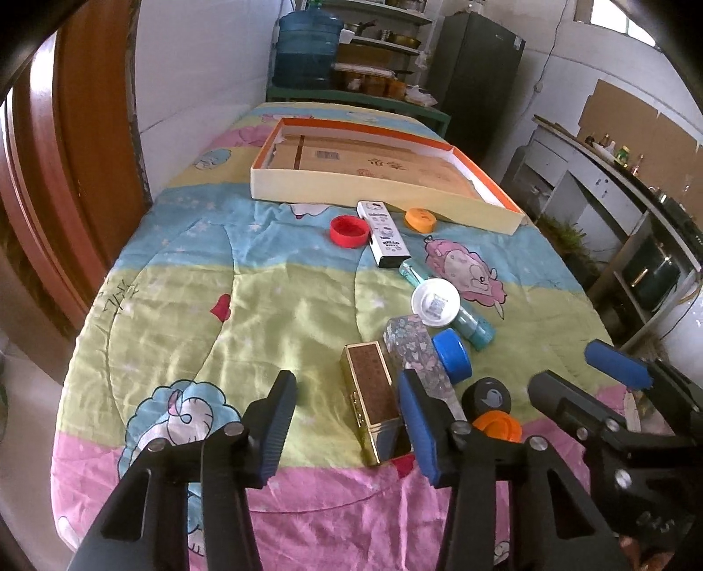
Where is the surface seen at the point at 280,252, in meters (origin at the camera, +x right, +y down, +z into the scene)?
(-0.048, -0.039, 0.185)

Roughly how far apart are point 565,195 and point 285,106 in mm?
1409

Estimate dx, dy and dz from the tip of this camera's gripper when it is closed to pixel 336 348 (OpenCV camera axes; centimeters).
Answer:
(-0.6, -1.2, 1.7)

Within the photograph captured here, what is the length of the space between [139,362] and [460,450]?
15.8 cm

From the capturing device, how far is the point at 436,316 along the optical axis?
0.160 meters

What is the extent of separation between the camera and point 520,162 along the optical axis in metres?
1.228

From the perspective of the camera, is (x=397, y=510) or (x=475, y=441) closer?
(x=475, y=441)

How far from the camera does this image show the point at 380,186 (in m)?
0.225

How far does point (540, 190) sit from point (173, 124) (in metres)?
1.746

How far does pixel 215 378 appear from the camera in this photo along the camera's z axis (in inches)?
4.83

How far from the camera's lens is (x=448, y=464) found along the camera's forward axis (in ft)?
0.207

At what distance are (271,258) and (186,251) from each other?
6.9cm

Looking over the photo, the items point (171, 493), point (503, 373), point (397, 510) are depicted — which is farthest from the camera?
point (503, 373)

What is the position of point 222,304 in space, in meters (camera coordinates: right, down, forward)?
(-0.076, -0.002, 0.151)

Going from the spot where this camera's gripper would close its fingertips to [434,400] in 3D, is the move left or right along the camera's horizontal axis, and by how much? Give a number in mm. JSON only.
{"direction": "right", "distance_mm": 32}

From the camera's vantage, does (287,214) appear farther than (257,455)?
Yes

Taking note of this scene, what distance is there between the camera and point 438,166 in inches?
14.58

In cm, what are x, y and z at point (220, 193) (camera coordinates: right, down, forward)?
(-12.4, -11.1, 22.5)

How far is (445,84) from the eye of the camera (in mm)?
1439

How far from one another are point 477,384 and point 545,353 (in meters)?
0.091

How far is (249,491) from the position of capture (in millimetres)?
93

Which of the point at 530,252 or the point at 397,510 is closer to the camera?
the point at 397,510

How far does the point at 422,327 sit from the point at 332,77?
1212 millimetres

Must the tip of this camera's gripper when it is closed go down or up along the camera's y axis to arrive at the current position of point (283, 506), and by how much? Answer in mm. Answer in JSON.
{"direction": "down", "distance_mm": 52}

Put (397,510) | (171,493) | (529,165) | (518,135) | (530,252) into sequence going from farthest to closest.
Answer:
1. (518,135)
2. (529,165)
3. (530,252)
4. (397,510)
5. (171,493)

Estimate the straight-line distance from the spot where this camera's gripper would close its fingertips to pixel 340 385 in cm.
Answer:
0.8

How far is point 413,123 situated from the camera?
62.5 centimetres
